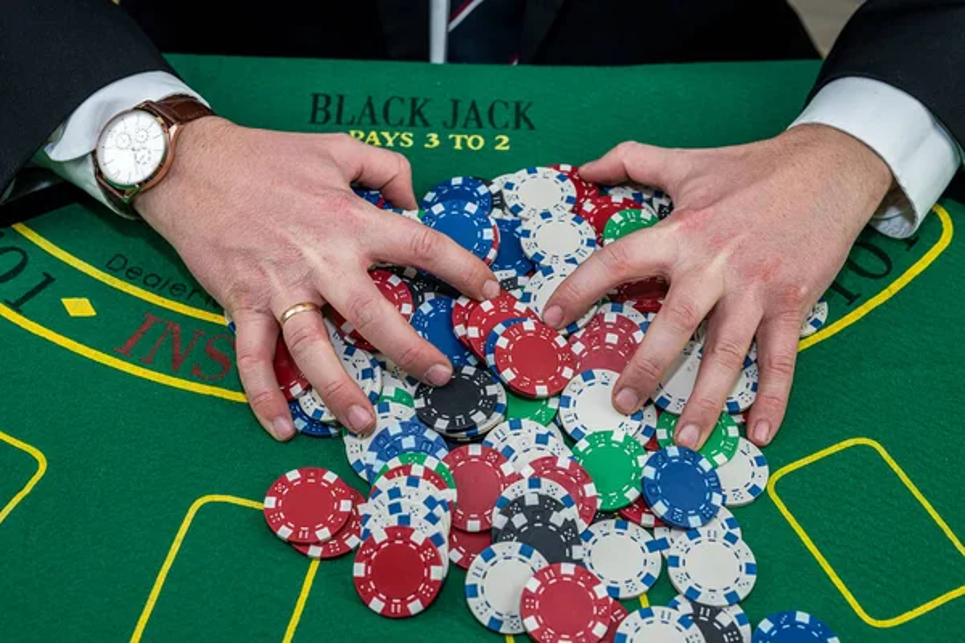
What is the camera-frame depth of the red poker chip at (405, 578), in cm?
46.3
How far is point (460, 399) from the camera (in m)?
0.531
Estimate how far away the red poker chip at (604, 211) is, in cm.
62.4
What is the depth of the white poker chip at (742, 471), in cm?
51.2
